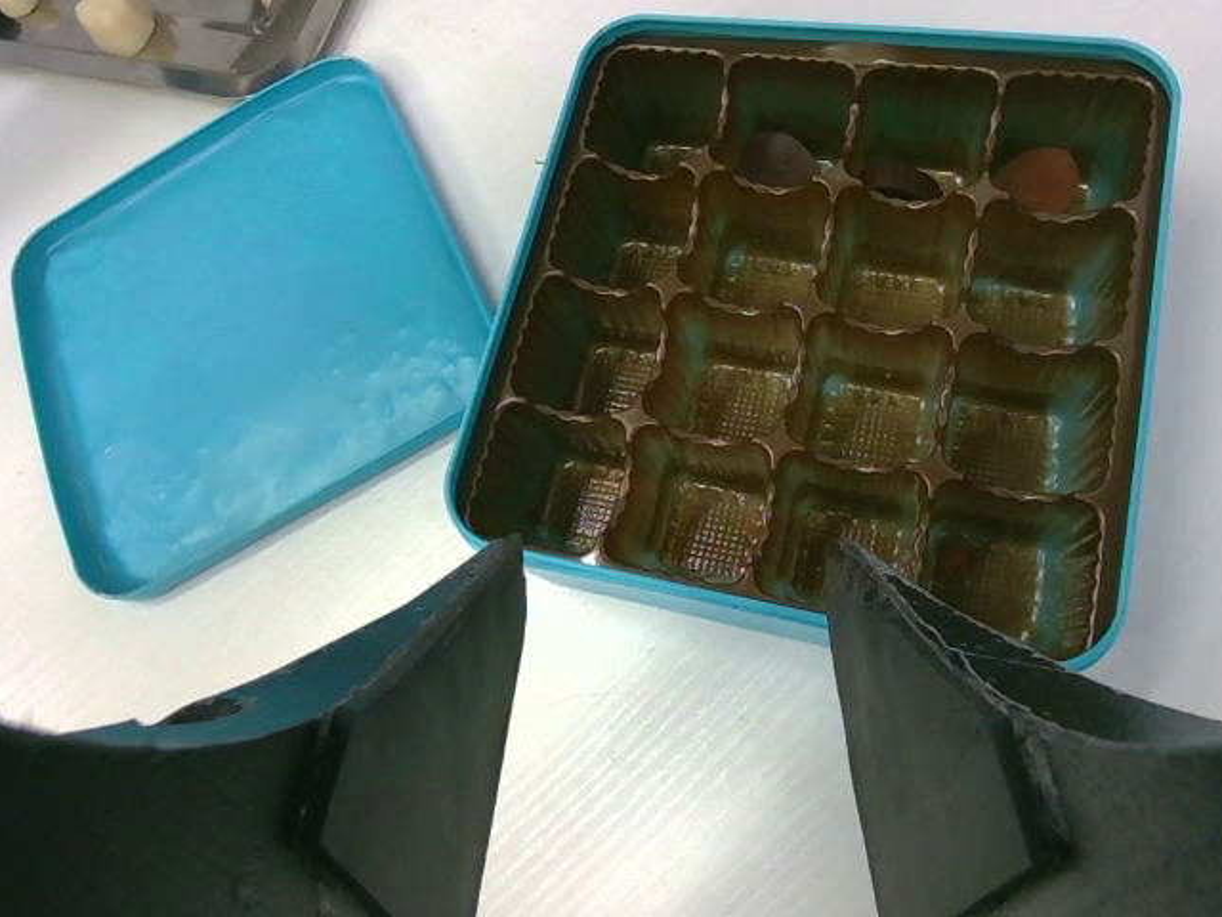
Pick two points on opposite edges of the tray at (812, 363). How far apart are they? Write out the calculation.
Physical size ≈ 18.2 cm
Edge pixels: (513, 272), (1153, 361)
Size in the image = √((1153 - 513)² + (361 - 272)²) = 646 px
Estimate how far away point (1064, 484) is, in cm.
25.0
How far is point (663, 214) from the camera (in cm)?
28.3
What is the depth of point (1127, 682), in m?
0.241
